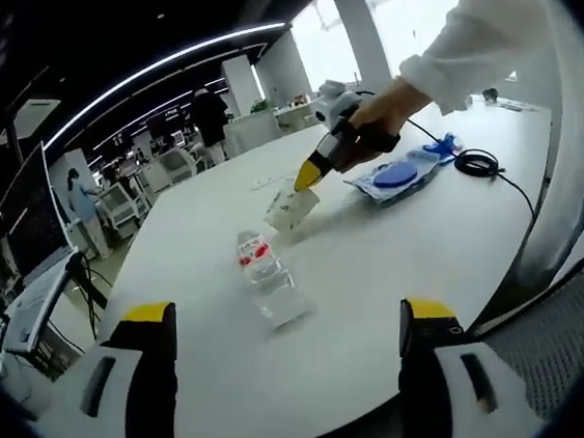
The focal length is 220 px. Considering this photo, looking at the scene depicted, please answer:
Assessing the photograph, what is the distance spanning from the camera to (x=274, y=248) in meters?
0.359

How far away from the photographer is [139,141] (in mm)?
4687

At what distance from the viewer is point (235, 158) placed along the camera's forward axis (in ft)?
3.529

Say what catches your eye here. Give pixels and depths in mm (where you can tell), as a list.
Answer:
- white paper cup [289, 210]: 352 mm
- clear plastic bottle [267, 275]
- coiled black cable [478, 163]
- blue-and-white packet [397, 176]: 391 mm
- white table [385, 262]: 260 mm

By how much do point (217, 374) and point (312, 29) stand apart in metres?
4.758

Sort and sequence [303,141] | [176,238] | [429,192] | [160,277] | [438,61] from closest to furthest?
[438,61] → [429,192] → [160,277] → [176,238] → [303,141]

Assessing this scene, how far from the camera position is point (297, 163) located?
68.7cm

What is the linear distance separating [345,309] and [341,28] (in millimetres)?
3945

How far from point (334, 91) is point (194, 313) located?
406 mm

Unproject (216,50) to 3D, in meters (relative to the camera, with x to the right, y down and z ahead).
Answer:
(-1.838, -4.075, 3.915)

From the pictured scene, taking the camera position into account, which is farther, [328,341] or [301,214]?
[301,214]

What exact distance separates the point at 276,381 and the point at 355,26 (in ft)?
12.027

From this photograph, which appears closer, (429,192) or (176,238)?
(429,192)

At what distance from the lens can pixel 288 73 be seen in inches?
183.33

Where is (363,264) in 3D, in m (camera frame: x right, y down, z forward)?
(0.093, 0.059, 0.270)

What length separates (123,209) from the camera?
2291mm

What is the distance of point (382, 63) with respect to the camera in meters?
2.256

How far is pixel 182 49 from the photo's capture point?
9.293 ft
